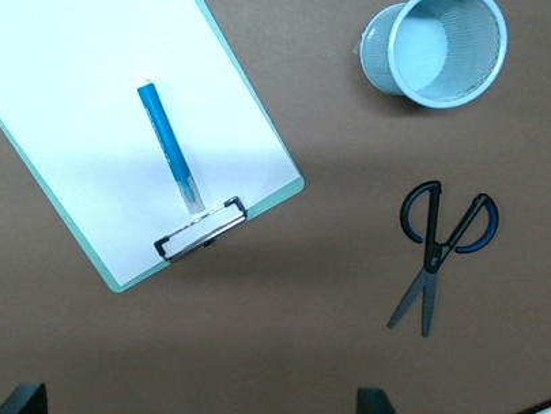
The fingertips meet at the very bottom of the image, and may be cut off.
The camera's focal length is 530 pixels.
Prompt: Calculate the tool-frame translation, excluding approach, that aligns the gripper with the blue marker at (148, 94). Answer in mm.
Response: Left by 70 millimeters; up by 126 millimeters.

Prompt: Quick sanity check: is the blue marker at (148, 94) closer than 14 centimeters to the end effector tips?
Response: No.

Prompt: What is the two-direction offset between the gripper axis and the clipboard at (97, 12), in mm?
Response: Left by 116 millimeters; up by 199 millimeters.

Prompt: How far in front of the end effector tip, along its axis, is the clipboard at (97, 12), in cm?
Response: 33 centimeters.

